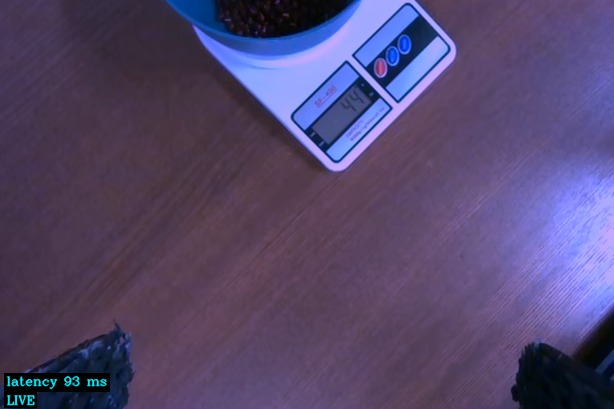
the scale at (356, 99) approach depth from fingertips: 11.2 inches
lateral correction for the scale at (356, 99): 0.8 inches to the right
